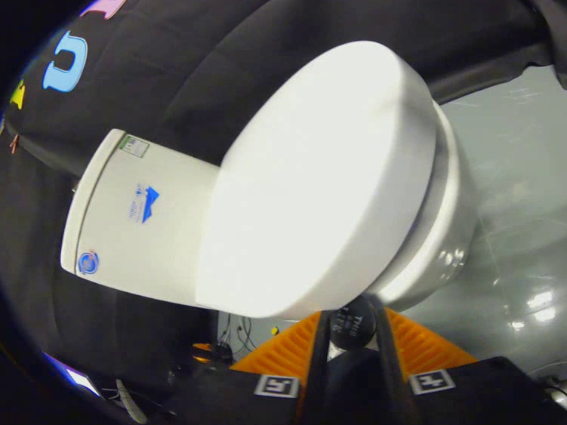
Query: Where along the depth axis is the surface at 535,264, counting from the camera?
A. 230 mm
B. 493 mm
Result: A
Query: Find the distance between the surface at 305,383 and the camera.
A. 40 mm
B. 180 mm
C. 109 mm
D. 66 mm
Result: D
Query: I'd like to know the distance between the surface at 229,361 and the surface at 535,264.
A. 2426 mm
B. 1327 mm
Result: B
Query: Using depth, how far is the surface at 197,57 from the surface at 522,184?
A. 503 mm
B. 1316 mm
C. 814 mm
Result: C
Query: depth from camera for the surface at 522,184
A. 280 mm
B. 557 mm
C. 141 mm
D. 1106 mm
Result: A
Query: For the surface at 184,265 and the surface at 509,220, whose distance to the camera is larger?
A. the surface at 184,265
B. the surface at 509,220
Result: A
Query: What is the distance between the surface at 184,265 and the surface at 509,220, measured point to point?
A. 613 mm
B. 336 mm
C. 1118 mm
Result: A
